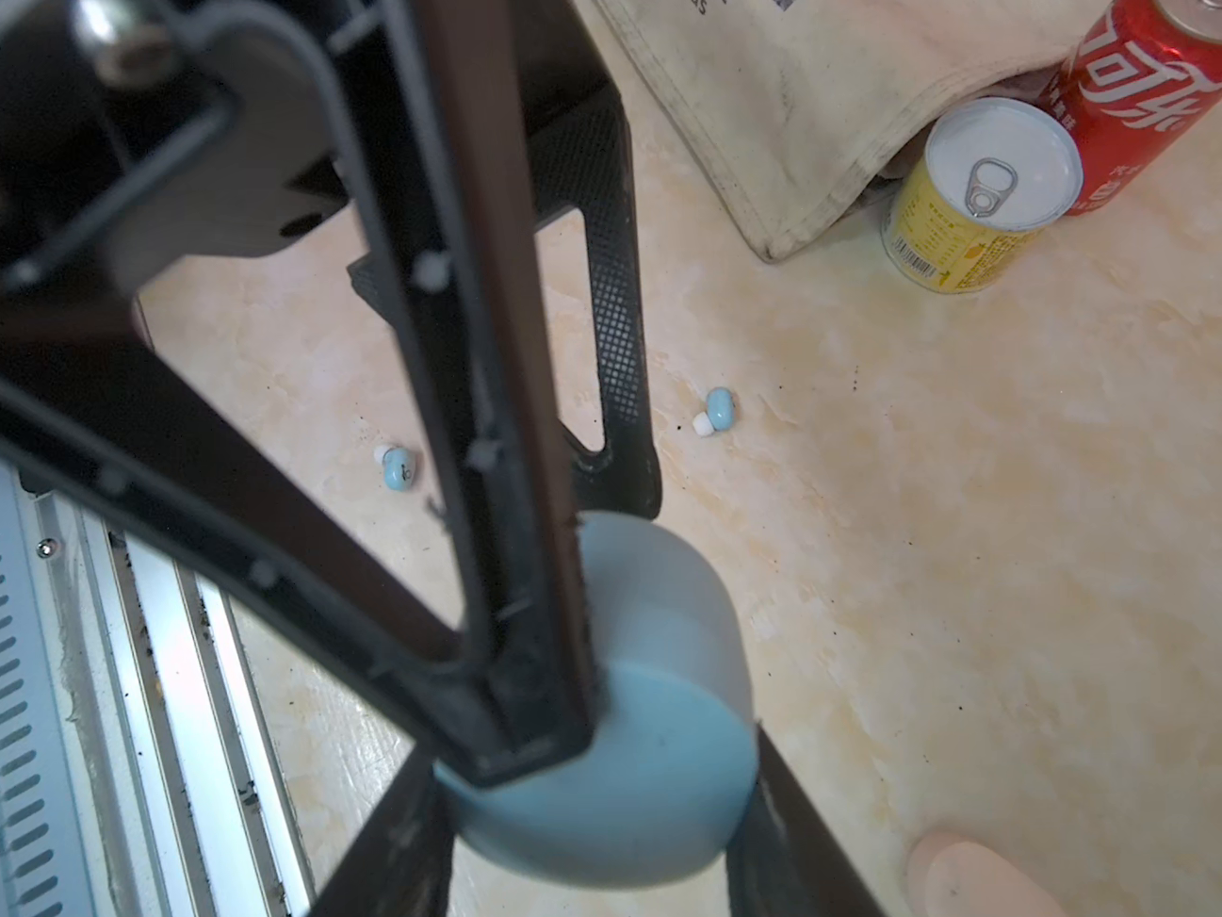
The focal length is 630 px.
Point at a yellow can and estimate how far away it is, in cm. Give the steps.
Position in the image: (1002, 158)
Endpoints: (928, 143), (1025, 244)
Apparent size = sqrt((1025 - 928)^2 + (244 - 143)^2) = 140 px
Actual size ≈ 6.7 cm
Depth = focal length * actual size / apparent size = 630 * 6.7 / 140 = 30.1 cm
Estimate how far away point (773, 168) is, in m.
0.378
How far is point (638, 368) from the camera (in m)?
0.123
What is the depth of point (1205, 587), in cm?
30.9
